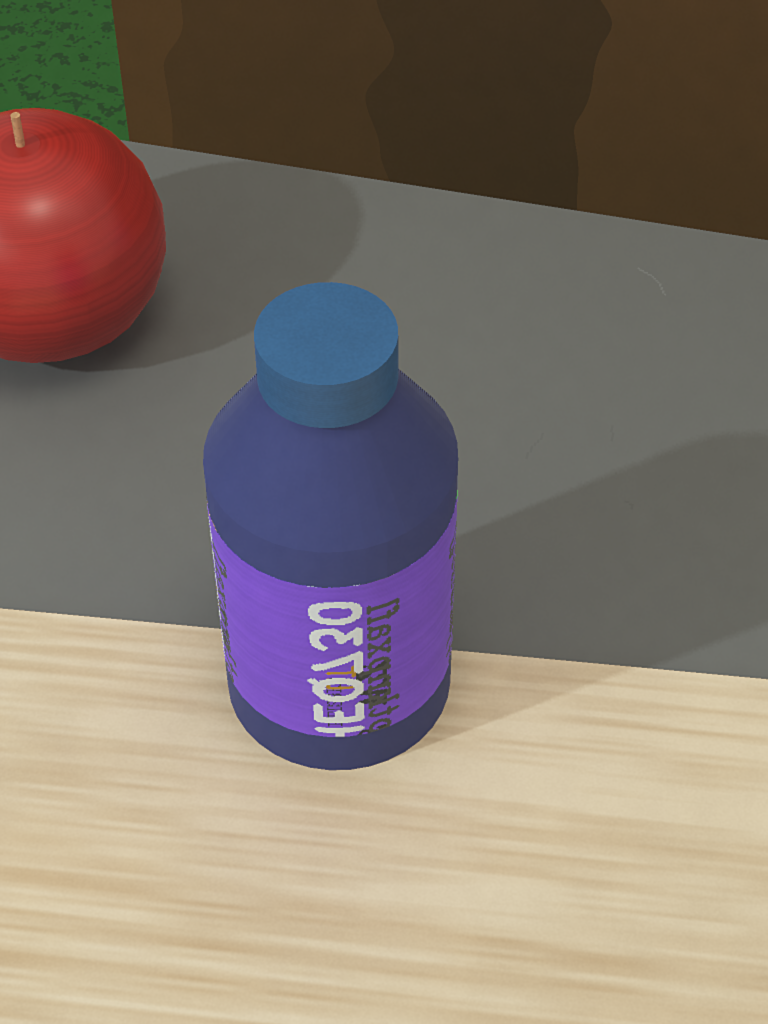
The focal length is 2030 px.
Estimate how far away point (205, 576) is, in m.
0.541
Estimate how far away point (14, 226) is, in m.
0.541
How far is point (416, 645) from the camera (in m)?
0.471
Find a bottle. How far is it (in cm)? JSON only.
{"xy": [333, 535], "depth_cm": 43.2}
